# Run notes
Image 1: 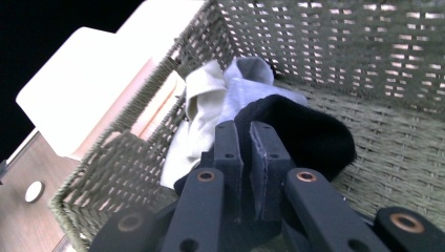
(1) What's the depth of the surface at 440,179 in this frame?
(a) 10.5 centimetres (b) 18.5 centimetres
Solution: (b) 18.5 centimetres
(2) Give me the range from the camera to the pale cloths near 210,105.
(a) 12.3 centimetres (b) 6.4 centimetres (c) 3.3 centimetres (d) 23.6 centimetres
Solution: (d) 23.6 centimetres
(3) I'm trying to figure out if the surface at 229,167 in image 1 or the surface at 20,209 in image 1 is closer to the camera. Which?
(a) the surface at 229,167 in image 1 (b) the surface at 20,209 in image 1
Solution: (a) the surface at 229,167 in image 1
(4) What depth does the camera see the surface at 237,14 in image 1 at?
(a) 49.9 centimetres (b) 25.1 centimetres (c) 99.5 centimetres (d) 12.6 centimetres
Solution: (b) 25.1 centimetres
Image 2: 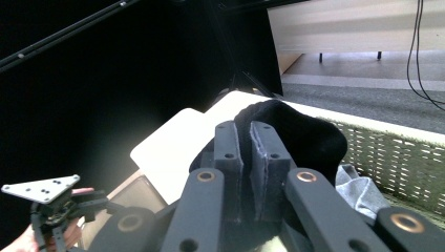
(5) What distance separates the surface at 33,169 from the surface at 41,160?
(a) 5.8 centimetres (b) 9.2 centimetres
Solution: (a) 5.8 centimetres
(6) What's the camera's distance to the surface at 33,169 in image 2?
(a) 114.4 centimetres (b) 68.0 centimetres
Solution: (a) 114.4 centimetres
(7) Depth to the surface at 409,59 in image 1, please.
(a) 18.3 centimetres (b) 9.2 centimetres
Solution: (a) 18.3 centimetres
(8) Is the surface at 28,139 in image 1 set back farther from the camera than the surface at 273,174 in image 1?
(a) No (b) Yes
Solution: (b) Yes
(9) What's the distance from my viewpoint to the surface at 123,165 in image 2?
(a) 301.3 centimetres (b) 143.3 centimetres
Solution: (b) 143.3 centimetres
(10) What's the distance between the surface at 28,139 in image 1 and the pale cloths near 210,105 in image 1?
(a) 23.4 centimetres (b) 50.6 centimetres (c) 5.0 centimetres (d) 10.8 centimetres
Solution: (b) 50.6 centimetres
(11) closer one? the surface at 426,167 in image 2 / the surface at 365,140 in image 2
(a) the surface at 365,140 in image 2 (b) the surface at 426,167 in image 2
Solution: (b) the surface at 426,167 in image 2
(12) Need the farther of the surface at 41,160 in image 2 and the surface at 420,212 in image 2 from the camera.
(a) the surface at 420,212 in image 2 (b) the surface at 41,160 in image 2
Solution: (b) the surface at 41,160 in image 2
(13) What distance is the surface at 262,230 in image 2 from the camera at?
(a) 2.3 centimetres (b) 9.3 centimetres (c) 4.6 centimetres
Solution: (b) 9.3 centimetres
